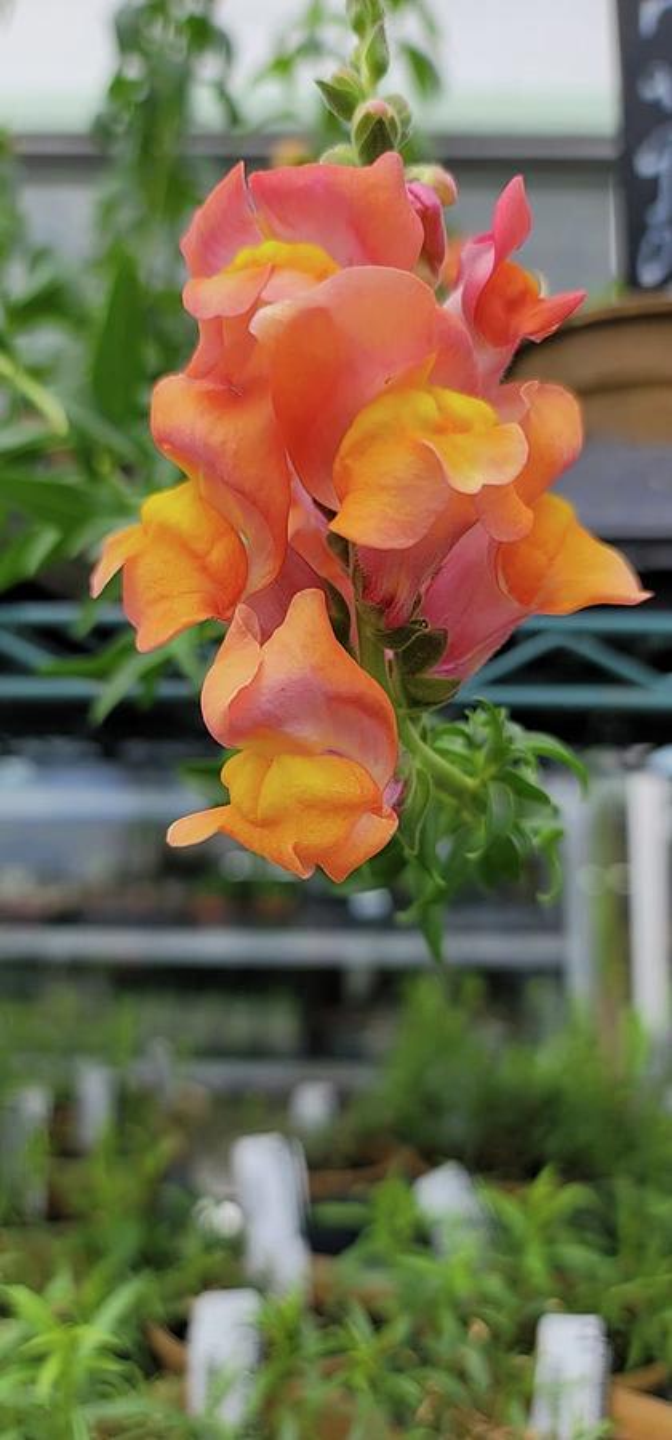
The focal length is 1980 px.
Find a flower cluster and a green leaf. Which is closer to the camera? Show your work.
Flower cluster: pixel (349, 492), depth ~ 26.5 cm
Green leaf: pixel (120, 346), depth ~ 46.2 cm
Compare the depths: 26.5 < 46.2
Answer: flower cluster
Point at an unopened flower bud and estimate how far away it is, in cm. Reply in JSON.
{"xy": [429, 228], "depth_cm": 29.3}
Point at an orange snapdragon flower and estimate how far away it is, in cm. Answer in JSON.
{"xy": [407, 424], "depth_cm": 26.7}
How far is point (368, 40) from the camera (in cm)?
30.4
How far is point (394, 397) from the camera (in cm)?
26.8
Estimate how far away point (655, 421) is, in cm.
47.2
